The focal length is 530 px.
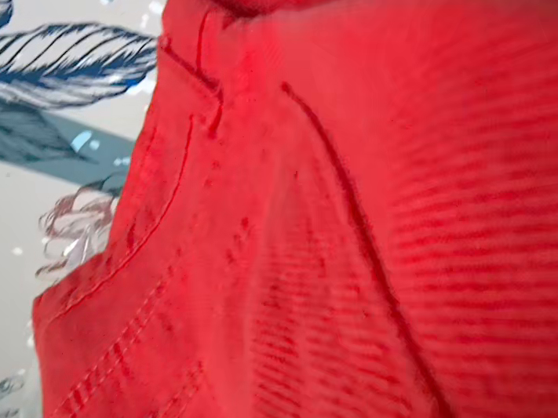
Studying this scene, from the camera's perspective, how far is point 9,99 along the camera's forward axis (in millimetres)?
618

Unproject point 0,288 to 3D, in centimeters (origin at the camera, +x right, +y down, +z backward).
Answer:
(-36.8, 10.0, -79.2)

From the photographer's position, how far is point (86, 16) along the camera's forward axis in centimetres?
57.2

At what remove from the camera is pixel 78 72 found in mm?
608

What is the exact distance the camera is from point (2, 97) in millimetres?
614

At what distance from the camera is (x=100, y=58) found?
1.972 feet

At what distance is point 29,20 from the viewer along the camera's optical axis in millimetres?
566

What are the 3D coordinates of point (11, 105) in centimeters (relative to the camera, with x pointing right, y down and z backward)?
(-27.9, -10.4, -62.3)

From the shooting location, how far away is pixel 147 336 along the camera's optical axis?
0.566 ft

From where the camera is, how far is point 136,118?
2.138 feet

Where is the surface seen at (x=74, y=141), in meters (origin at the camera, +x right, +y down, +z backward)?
(-0.230, -0.074, -0.663)

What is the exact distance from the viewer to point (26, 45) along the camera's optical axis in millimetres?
583
